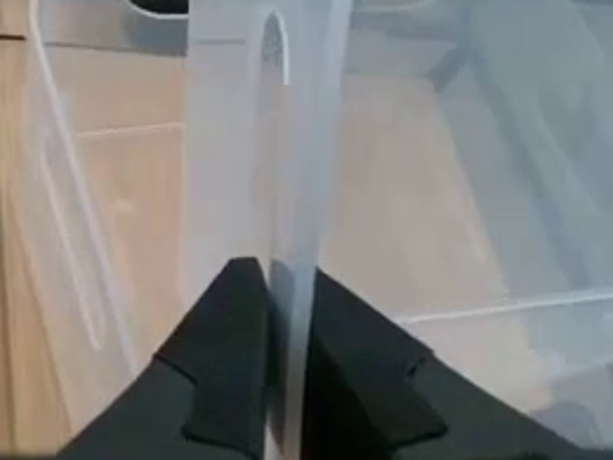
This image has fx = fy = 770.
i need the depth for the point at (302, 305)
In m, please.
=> roughly 0.086m
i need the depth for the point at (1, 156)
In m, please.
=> roughly 0.404m
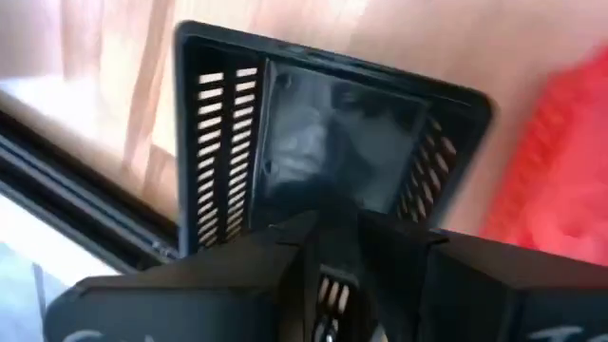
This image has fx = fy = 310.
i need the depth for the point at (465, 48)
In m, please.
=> roughly 0.127m
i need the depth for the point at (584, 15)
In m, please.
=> roughly 0.112m
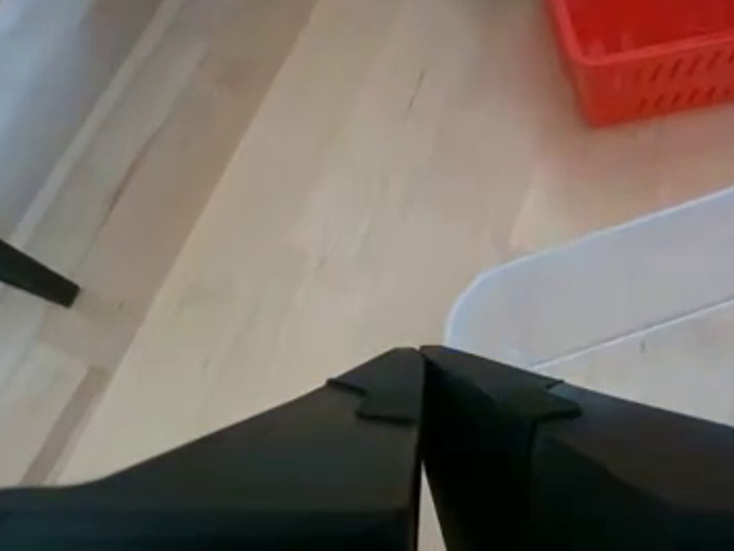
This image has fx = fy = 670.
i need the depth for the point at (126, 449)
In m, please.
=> roughly 0.260m
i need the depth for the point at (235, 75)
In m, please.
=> roughly 0.344m
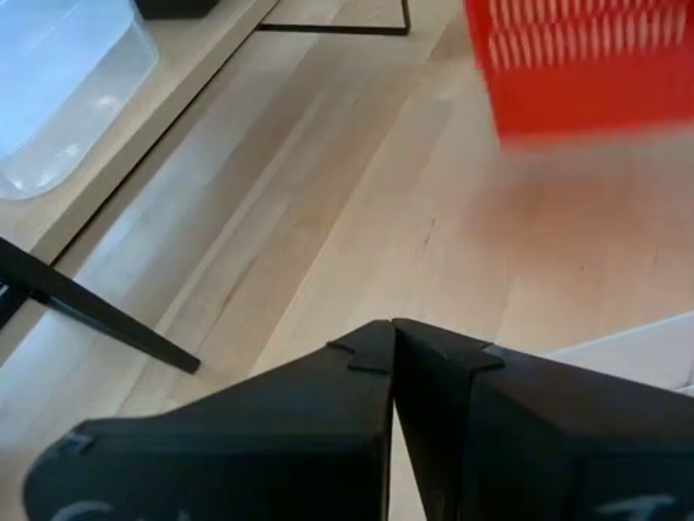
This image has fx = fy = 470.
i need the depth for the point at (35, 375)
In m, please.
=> roughly 0.340m
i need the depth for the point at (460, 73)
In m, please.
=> roughly 0.445m
